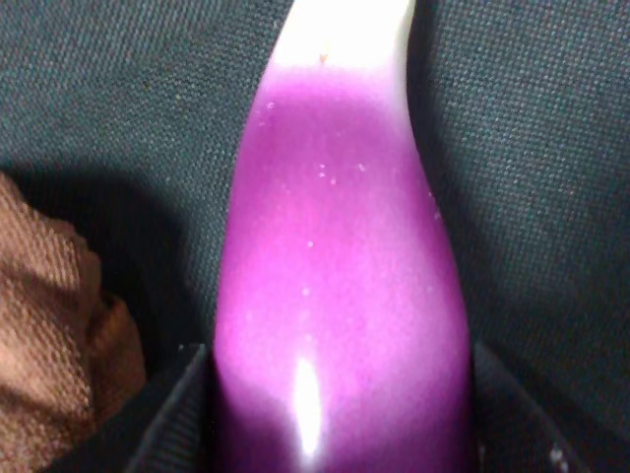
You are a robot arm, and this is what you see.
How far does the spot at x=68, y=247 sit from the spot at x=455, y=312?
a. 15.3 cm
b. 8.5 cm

b

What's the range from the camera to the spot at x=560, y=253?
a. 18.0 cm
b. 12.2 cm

a

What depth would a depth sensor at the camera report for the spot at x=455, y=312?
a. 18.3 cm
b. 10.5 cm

b

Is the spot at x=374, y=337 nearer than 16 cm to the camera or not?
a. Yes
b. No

a

